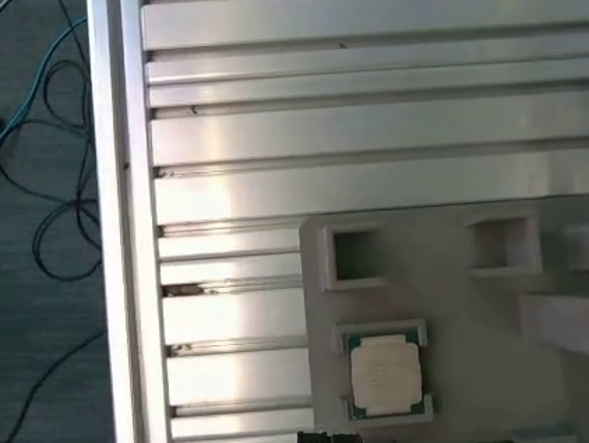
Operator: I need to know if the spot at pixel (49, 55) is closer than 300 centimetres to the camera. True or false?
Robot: true
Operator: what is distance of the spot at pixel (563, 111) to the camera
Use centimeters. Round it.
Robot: roughly 38 centimetres
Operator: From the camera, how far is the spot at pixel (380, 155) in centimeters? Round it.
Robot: roughly 38 centimetres
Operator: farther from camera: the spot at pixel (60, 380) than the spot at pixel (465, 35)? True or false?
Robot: true
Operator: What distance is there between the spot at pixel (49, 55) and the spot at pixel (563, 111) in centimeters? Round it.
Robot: roughly 115 centimetres
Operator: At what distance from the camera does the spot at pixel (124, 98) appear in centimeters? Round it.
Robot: roughly 38 centimetres
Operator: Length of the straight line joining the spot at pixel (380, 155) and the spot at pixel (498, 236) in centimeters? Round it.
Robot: roughly 9 centimetres
